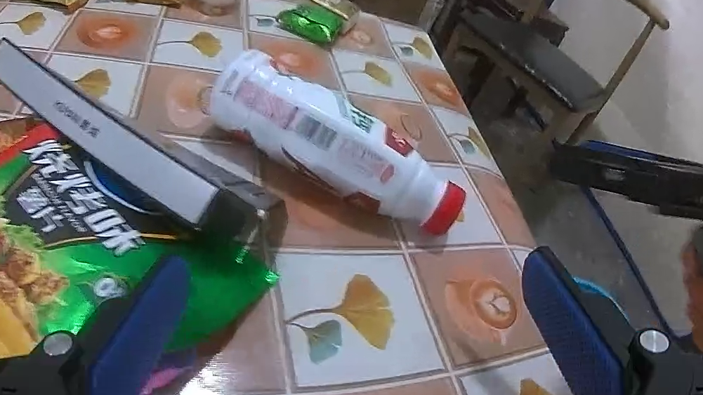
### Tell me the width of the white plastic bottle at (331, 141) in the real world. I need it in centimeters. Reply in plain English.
Somewhere near 6 centimetres.

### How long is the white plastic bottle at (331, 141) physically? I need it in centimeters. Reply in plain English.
20 centimetres or so.

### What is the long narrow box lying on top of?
A shiny green snack packet

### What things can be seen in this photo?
A bottle, a long narrow box, snack packets, a patterned tabletop, a chair and gripper fingers

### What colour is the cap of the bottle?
Red

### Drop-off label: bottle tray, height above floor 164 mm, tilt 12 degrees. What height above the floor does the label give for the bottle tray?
The label gives a height of 164 mm above the floor.

